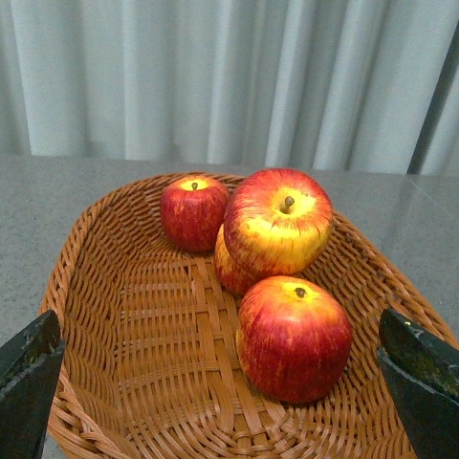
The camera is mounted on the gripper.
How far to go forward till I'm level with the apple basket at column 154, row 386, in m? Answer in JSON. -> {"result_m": 0.086}
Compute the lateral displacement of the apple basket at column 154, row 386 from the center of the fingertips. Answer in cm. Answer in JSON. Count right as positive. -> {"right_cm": -2.4}
